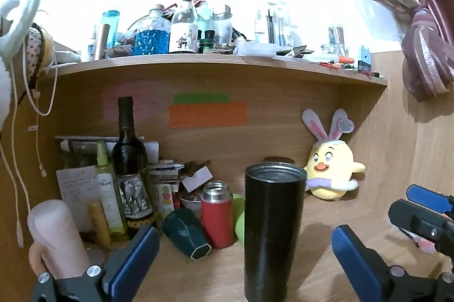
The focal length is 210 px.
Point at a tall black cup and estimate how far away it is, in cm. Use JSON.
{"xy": [275, 186], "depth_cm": 18.3}
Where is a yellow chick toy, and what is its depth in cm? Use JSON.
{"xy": [330, 167], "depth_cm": 54.7}
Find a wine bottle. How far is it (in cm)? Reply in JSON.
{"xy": [129, 157], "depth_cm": 32.5}
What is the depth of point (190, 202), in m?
0.48
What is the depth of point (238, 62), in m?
0.31
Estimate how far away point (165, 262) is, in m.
0.34
